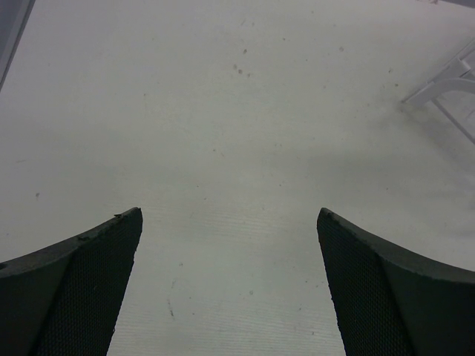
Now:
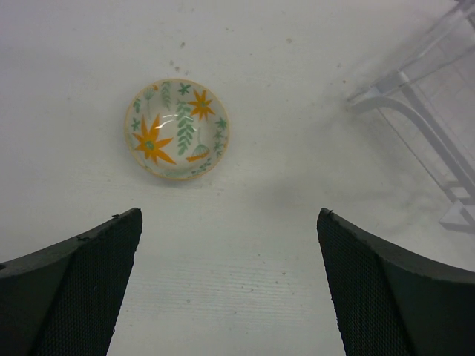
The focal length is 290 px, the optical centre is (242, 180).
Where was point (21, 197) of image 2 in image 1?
[98, 179]
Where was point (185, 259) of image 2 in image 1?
[247, 248]
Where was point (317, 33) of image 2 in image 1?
[367, 42]
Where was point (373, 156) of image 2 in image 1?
[433, 155]
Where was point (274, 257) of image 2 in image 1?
hidden
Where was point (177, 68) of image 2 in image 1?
[240, 71]
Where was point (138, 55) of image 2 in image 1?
[206, 60]
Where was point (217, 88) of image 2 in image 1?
[276, 88]
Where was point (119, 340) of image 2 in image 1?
[180, 329]
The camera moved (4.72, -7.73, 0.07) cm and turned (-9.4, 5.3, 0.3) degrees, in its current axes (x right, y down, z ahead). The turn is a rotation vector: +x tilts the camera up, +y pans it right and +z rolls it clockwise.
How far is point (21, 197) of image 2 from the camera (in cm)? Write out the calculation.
In image 1: (98, 179)
Lens distortion: small
Corrected for the turn = (98, 179) rotated by (9.4, -5.3, -0.3) degrees = (60, 130)
Parallax in y = 130 - 197 = -67 px
Pixels from centre = 130 - 180 = -50 px
Depth = (focal length * move down - pixels from centre * move ahead) / parallax = (290 * (-7.73) - (-50) * 0.07) / (-67) = (-2241.7 - (-3.5)) / (-67) = -2238.2 / (-67) = 33.4 cm
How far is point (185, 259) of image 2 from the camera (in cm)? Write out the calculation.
In image 1: (247, 248)
Lens distortion: small
Corrected for the turn = (247, 248) rotated by (9.4, -5.3, -0.3) degrees = (221, 199)
Parallax in y = 199 - 259 = -60 px
Pixels from centre = 199 - 180 = 19 px
Depth = (focal length * move down - pixels from centre * move ahead) / parallax = (290 * (-7.73) - 19 * 0.07) / (-60) = (-2241.7 - 1.33) / (-60) = -2243.03 / (-60) = 37.4 cm
